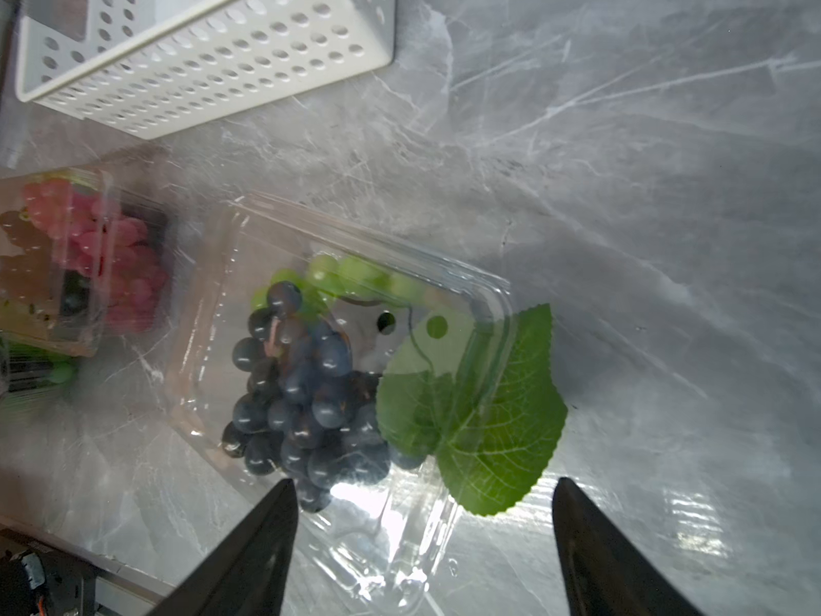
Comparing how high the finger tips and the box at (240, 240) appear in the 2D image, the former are lower.
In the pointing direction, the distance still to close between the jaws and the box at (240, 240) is 0.206 meters.
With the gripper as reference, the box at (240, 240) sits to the left.
